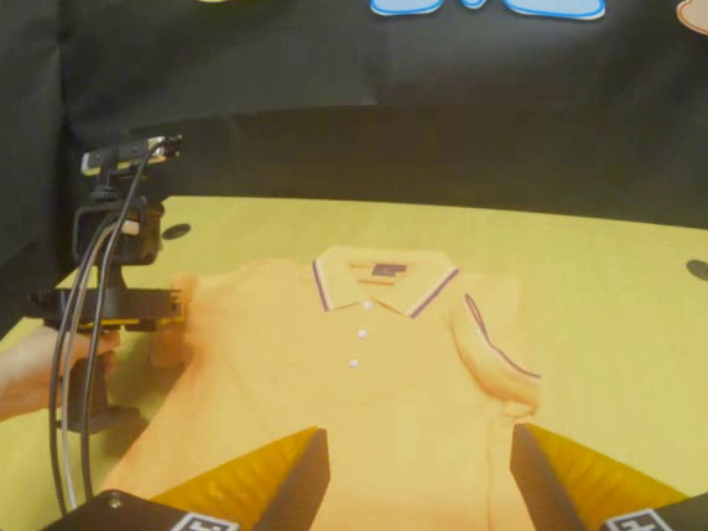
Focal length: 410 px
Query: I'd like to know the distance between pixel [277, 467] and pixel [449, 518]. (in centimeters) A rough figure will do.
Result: 18
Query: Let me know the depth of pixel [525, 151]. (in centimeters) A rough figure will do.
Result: 54
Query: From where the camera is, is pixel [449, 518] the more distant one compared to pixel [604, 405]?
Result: no
